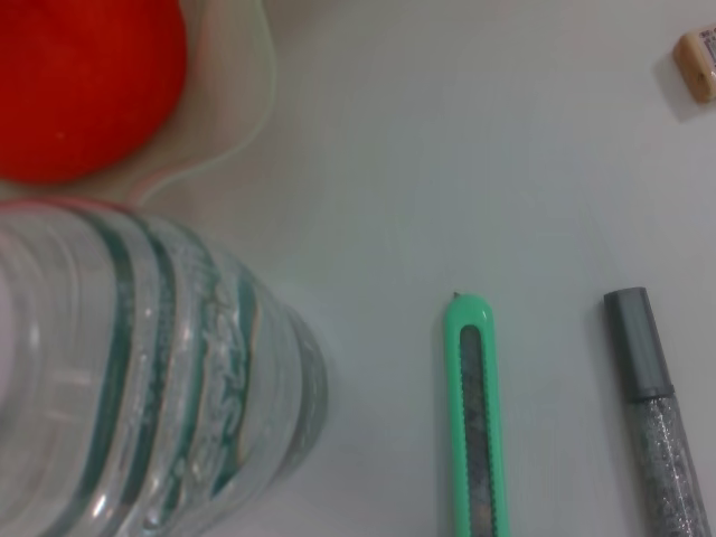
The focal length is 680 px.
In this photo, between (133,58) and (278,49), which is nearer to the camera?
(133,58)

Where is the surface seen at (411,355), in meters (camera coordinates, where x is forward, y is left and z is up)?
(0.218, -0.020, -0.027)

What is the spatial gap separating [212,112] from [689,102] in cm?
16.0

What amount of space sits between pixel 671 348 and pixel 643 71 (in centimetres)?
9.3

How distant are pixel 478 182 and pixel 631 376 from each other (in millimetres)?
77

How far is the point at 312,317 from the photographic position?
0.731 feet

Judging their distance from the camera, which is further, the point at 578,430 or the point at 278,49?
the point at 278,49

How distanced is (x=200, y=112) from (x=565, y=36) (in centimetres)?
12.7

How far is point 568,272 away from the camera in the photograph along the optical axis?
21.9 centimetres

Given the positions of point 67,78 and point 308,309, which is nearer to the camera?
point 67,78

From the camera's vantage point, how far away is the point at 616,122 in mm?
227

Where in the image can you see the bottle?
(147, 382)

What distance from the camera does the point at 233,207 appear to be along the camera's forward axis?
9.15 inches

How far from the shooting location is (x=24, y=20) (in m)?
0.183

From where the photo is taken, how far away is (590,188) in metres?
0.224

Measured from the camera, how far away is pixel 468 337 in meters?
0.216

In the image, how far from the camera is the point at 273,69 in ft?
0.790

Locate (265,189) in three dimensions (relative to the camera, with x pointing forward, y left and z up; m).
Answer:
(0.233, 0.029, 0.028)
